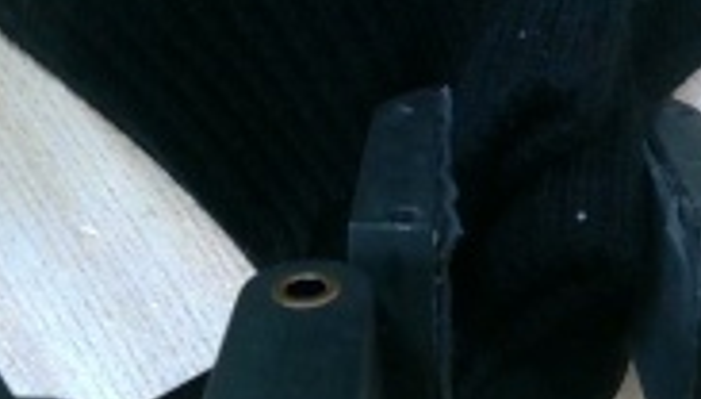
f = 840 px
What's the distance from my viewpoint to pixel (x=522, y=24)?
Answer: Roughly 7.2 centimeters.
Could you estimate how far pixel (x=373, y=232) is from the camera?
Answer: Roughly 6.5 centimeters.
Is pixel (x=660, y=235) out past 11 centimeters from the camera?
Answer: No.
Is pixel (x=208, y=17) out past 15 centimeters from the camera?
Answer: No.
